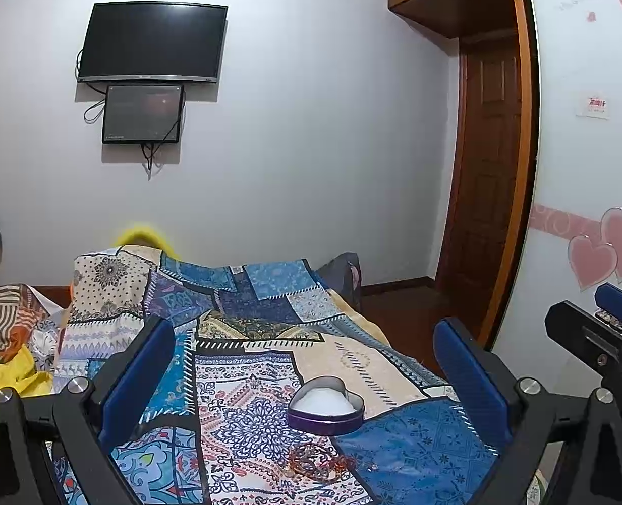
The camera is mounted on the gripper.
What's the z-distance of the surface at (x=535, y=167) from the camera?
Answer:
Close to 992 mm.
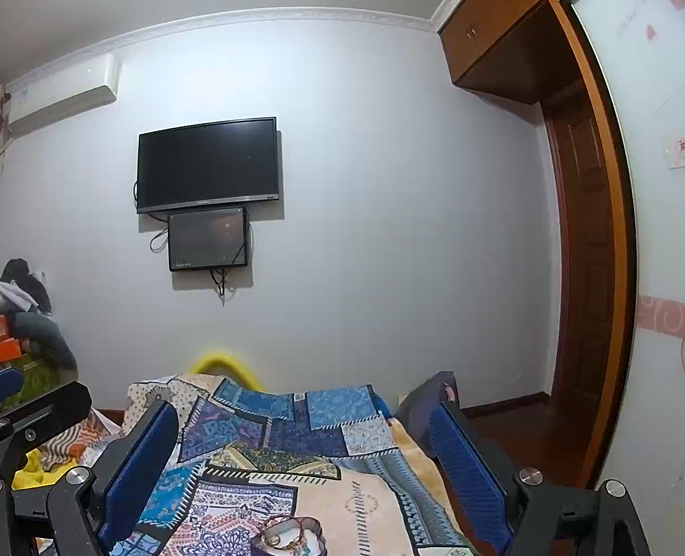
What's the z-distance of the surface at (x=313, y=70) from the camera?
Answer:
Close to 1644 mm.
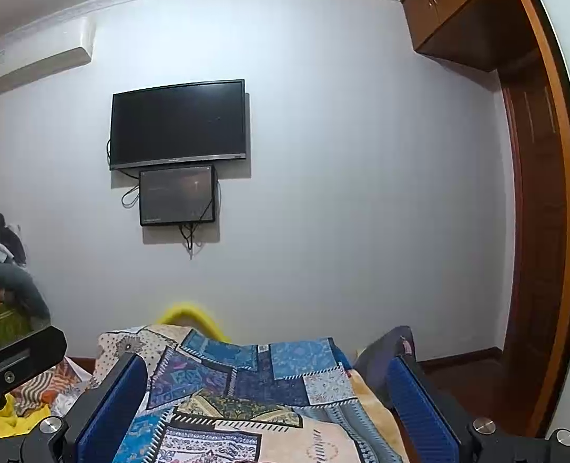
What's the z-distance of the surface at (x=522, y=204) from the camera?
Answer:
Close to 1682 mm.
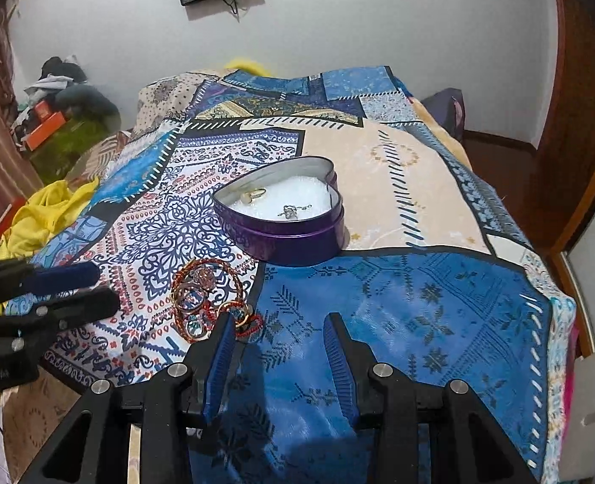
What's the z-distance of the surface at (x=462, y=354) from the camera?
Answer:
Close to 105 mm.
